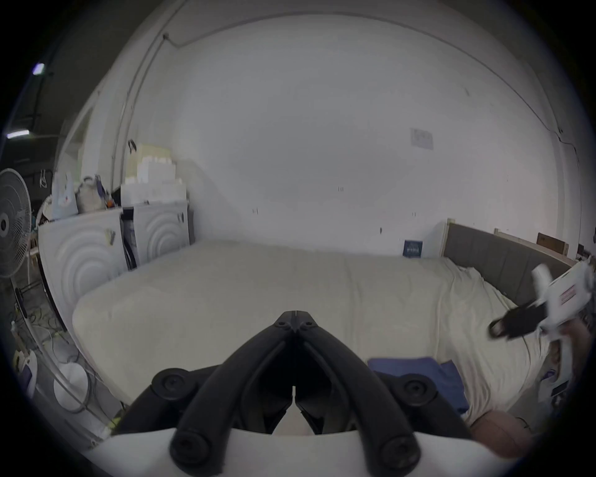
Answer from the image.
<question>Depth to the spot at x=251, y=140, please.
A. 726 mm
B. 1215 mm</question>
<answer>B. 1215 mm</answer>
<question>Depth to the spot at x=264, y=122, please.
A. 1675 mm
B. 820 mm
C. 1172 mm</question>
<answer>C. 1172 mm</answer>
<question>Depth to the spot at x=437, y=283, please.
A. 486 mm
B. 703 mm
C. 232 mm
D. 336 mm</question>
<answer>B. 703 mm</answer>
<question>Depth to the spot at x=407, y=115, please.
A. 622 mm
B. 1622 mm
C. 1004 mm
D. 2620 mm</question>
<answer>C. 1004 mm</answer>
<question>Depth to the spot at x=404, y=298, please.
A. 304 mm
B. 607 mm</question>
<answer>B. 607 mm</answer>
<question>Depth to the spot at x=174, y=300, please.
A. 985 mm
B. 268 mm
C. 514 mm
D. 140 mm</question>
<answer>C. 514 mm</answer>
